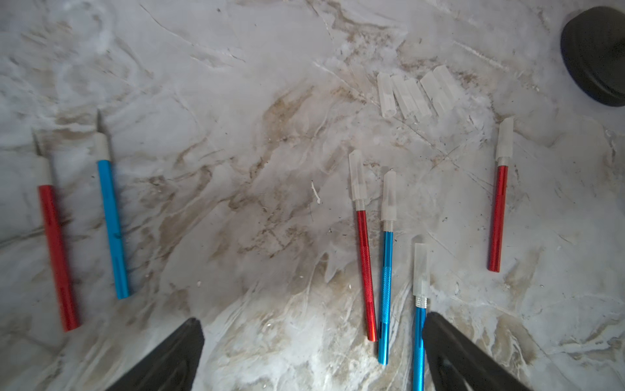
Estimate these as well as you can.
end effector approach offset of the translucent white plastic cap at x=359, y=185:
10.5 cm
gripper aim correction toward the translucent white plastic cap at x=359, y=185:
right by 4.1 cm / up by 1.8 cm
